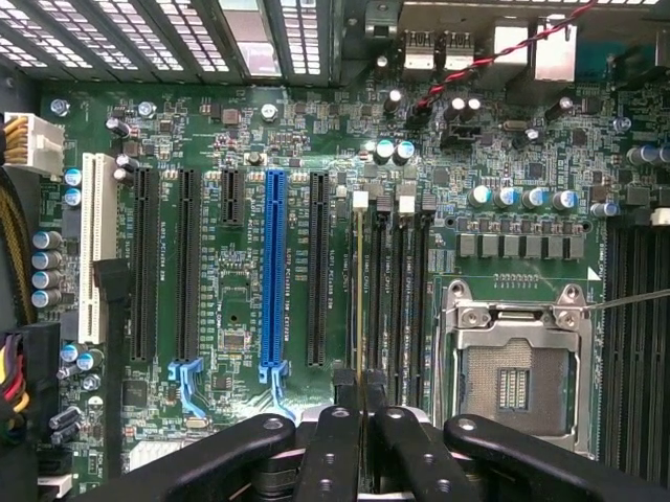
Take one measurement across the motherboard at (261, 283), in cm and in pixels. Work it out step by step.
True span ≈ 26.4 cm
Opposite edges: (59, 288), (604, 277)
Apparent span = √((604 - 59)² + (288 - 277)²) = 545 px
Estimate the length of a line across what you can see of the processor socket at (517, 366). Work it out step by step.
True span ≈ 6.8 cm
Opposite edges: (452, 364), (590, 370)
Apparent span = √((590 - 452)² + (370 - 364)²) = 138 px
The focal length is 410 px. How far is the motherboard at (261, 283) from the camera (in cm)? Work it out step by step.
Distance from the camera = focal length × true span / apparent span = 410 × 26.4 / 545 = 19.9 cm
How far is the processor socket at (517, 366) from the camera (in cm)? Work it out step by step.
Distance from the camera = focal length × true span / apparent span = 410 × 6.8 / 138 = 20.2 cm
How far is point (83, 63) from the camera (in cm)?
17.9
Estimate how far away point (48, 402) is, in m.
0.190
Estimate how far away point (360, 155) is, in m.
0.197
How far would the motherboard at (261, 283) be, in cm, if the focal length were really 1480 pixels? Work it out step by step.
Distance from the camera = focal length × true span / apparent span = 1480 × 26.4 / 545 = 71.7 cm
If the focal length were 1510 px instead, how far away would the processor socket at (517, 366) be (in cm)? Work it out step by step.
Distance from the camera = focal length × true span / apparent span = 1510 × 6.8 / 138 = 74.4 cm
